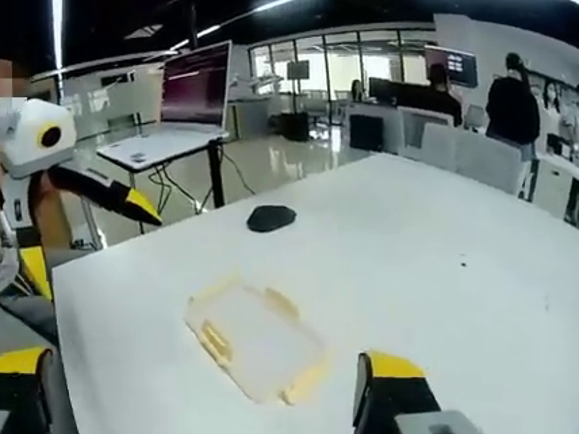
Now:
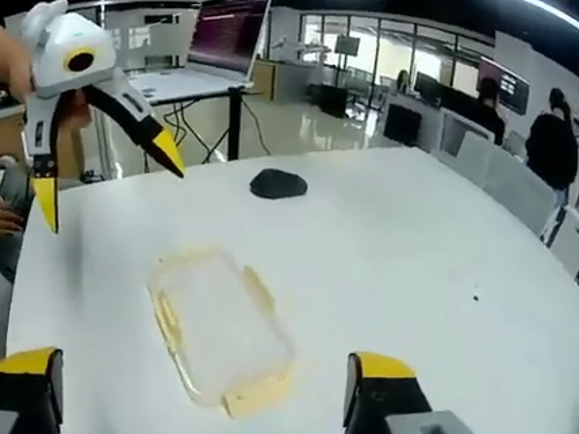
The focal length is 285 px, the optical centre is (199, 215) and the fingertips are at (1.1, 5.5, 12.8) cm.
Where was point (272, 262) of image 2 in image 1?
[287, 280]
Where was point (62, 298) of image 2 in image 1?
[109, 347]
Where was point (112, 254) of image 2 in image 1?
[145, 302]
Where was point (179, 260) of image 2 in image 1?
[208, 295]
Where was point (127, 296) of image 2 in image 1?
[170, 333]
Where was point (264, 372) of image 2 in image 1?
[304, 365]
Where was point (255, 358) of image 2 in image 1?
[293, 357]
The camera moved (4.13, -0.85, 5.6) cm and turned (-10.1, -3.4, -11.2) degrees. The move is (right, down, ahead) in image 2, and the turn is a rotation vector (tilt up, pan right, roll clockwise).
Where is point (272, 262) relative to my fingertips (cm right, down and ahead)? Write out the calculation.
Same point in image 1: (287, 280)
Lens distortion: too large to triangulate
Depth ≈ 34.3 cm
Right of the camera ≈ 9.1 cm
Down from the camera ≈ 5.9 cm
From the fingertips = (right, down, depth) − fingertips = (9.1, 5.9, 34.3) − (1.1, 5.5, 12.8) = (8.0, 0.4, 21.5) cm
Would closing now pinch that exact spot? no
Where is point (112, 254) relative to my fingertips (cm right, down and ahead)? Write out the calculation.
Same point in image 1: (145, 302)
Lens distortion: small
Without the rotation = (145, 302) rotated by (10.1, 3.4, 11.2) degrees = (153, 239)
Parallax in x = 153 − 112 = 41 px
Pixels from centre = 153 − 199 = -46 px
Depth = (focal length × move right − pixels from centre × move ahead) ÷ parallax = (285 × 4.13 − (-46) × 5.6) ÷ 41 = (1177.05 − (-257.6)) ÷ 41 = 1434.65 ÷ 41 = 35.0 cm
Right of the camera ≈ -11.1 cm
Down from the camera ≈ 5.0 cm
From the fingertips = (right, down, depth) − fingertips = (-11.1, 5.0, 35.0) − (1.1, 5.5, 12.8) = (-12.2, -0.5, 22.2) cm
Would closing now pinch that exact spot? no
